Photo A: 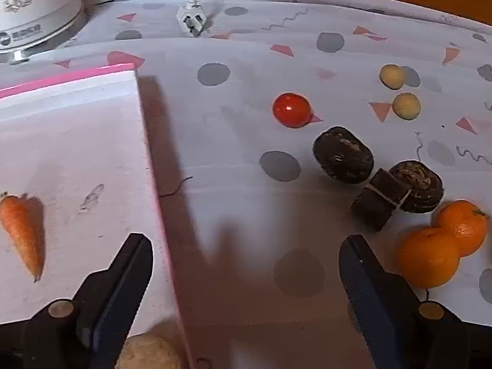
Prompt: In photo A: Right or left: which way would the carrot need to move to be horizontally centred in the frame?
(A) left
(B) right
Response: (B) right

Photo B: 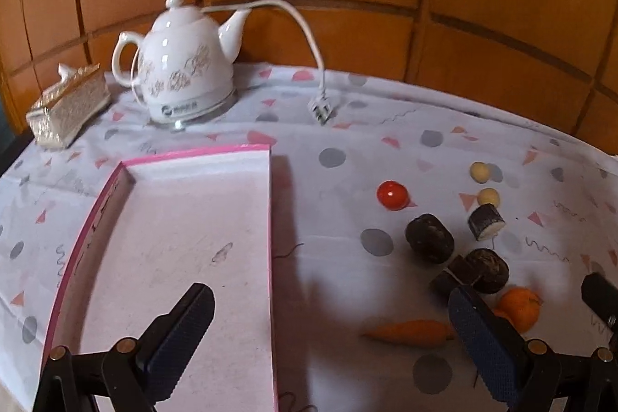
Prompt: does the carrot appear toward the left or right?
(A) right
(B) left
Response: (A) right

